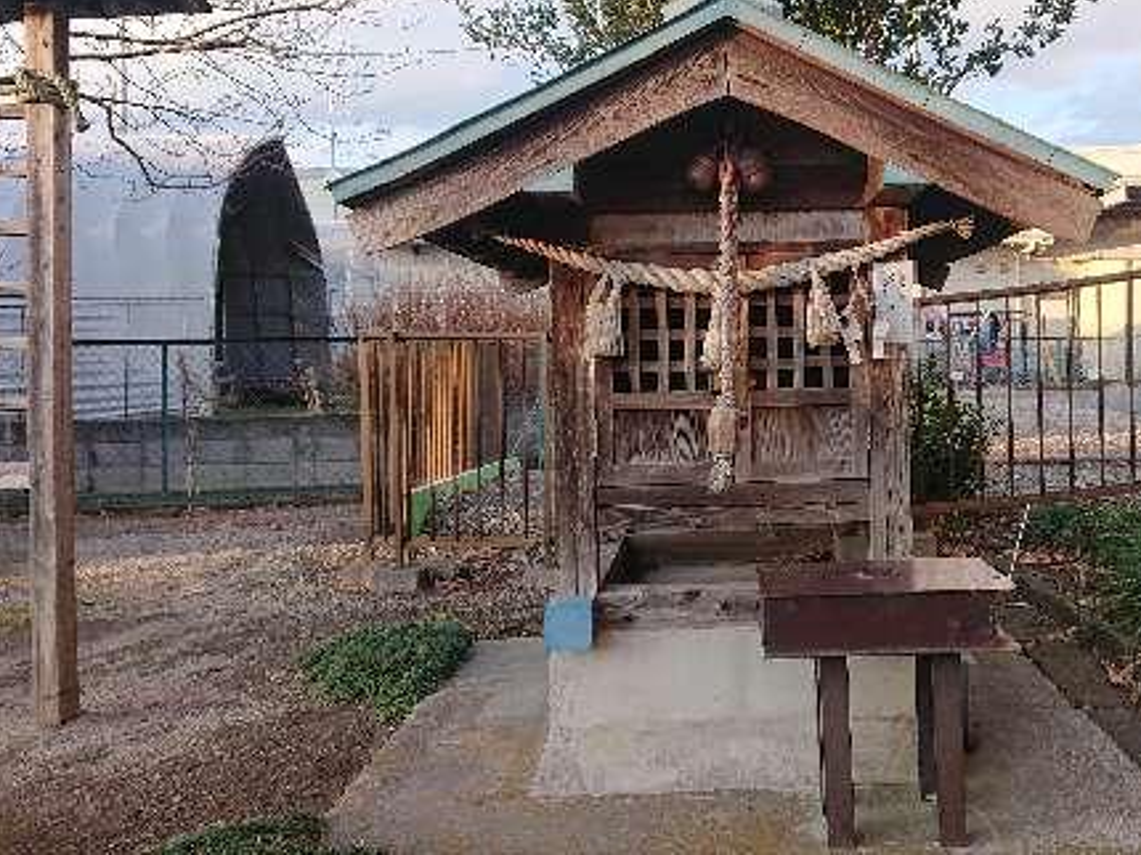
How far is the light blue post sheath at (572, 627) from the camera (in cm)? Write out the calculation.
Opposite edges: (569, 595), (569, 652)
Physical size ≈ 22.4 cm
Size in pixels = 652 - 595 = 57 px
Focal length ≈ 1350 px
Distance from the camera = focal length × physical size / size in pixels = 1350 × 22.4 / 57 = 530.5 cm
